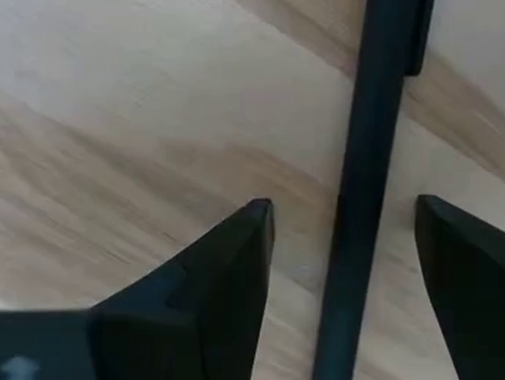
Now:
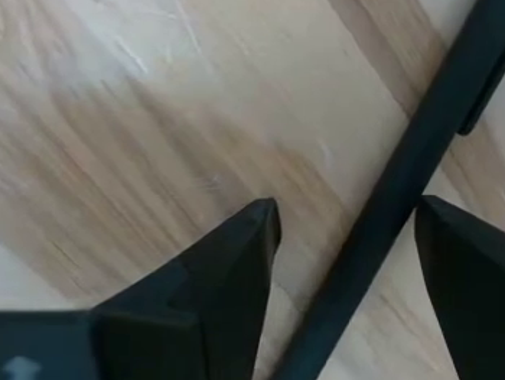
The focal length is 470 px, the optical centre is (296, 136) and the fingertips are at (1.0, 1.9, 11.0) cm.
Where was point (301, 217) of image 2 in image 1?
[282, 206]
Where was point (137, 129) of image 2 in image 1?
[103, 177]
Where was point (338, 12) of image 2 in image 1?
[239, 1]
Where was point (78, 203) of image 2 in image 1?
[79, 259]
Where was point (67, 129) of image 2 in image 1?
[44, 199]
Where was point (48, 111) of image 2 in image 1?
[22, 188]
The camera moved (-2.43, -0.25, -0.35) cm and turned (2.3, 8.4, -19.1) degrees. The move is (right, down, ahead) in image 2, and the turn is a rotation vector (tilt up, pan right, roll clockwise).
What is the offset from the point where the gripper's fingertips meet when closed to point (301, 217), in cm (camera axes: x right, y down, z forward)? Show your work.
In image 1: (282, 206)
Lens distortion: small
Corrected for the turn = (282, 206) rotated by (-2.3, -8.4, 19.1) degrees = (187, 206)
Disparity in x = 187 − 301 = -114 px
Pixels from centre = 187 − 296 = -109 px
Depth = (focal length × move right − pixels from centre × move ahead) ÷ disparity = (470 × (-2.43) − (-109) × (-0.35)) ÷ (-114) = (-1142.1 − 38.15) ÷ (-114) = -1180.25 ÷ (-114) = 10.4 cm
Right of the camera = (x − centre x) × depth ÷ focal length = (301 − 296) × 10.4 ÷ 470 = 0.1 cm
Down from the camera = (y − centre y) × depth ÷ focal length = (217 − 136) × 10.4 ÷ 470 = 1.8 cm
Offset = (right, down, depth) − fingertips = (0.1, 1.8, 10.4) − (1.0, 1.9, 11.0) = (-0.9, -0.1, -0.6) cm
Between the fingers? yes
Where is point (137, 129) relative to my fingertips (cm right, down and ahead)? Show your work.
In image 1: (103, 177)
Lens distortion: small
Corrected for the turn = (103, 177) rotated by (-2.3, -8.4, 19.1) degrees = (11, 117)
Disparity in x = 11 − 137 = -126 px
Pixels from centre = 11 − 296 = -285 px
Depth = (focal length × move right − pixels from centre × move ahead) ÷ disparity = (470 × (-2.43) − (-285) × (-0.35)) ÷ (-126) = (-1142.1 − 99.75) ÷ (-126) = -1241.85 ÷ (-126) = 9.9 cm
Right of the camera = (x − centre x) × depth ÷ focal length = (137 − 296) × 9.9 ÷ 470 = -3.3 cm
Down from the camera = (y − centre y) × depth ÷ focal length = (129 − 136) × 9.9 ÷ 470 = -0.1 cm
Offset = (right, down, depth) − fingertips = (-3.3, -0.1, 9.9) − (1.0, 1.9, 11.0) = (-4.3, -2.0, -1.1) cm
Between the fingers? no
